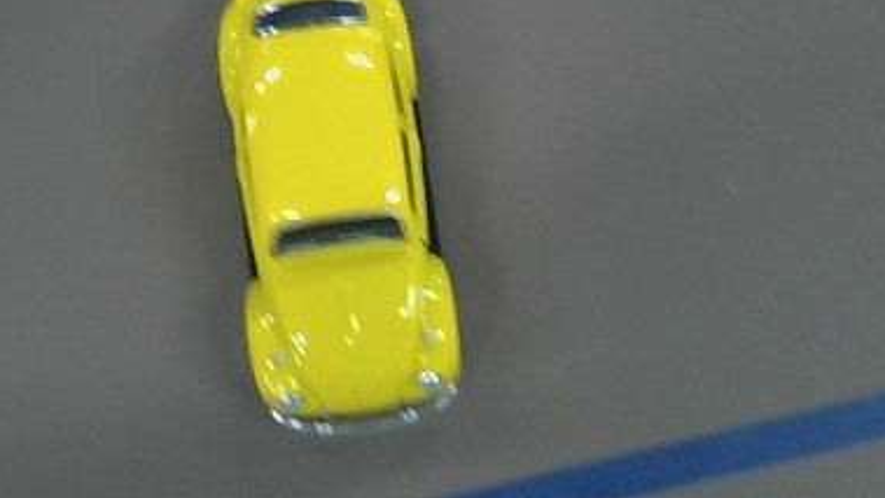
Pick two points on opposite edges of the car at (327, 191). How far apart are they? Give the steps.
Physical span: about 4.1 cm
Opposite edges: (243, 202), (426, 179)
Span in the image = sqrt((426 - 243)^2 + (202 - 179)^2) = 184 px
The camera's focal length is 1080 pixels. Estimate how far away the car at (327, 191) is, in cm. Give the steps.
Depth = focal length * physical span / span in the image = 1080 * 4.1 / 184 = 24.1 cm
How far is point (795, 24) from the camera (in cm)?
28.1
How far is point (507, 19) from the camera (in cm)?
28.2
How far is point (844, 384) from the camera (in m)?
0.260
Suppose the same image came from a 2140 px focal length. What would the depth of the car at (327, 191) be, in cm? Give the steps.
Depth = focal length * physical span / span in the image = 2140 * 4.1 / 184 = 47.7 cm
